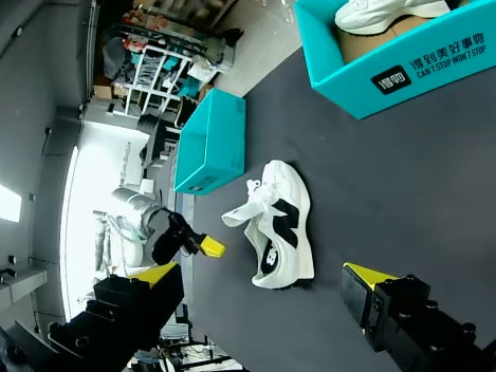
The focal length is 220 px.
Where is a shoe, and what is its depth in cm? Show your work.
Location: (275, 210)
Opposite edges: (253, 181), (300, 279)
Span in pixels = sqrt((300 - 253)^2 + (279 - 181)^2) = 109 px
Actual span: about 23.5 cm
Distance = focal length * actual span / span in pixels = 220 * 23.5 / 109 = 47.4 cm
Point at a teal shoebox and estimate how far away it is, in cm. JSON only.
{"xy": [428, 53], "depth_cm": 19.9}
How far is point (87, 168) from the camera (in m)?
3.617
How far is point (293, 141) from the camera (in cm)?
54.5
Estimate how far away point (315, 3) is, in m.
0.385
